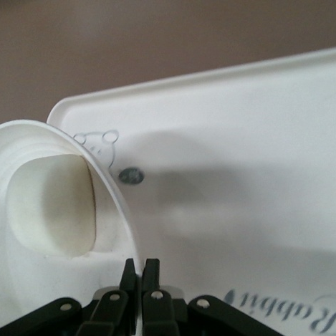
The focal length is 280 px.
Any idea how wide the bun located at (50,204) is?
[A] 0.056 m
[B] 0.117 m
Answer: A
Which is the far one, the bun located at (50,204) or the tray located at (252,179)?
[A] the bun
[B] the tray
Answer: B
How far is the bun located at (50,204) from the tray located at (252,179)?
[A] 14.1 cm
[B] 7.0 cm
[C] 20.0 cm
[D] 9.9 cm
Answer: A
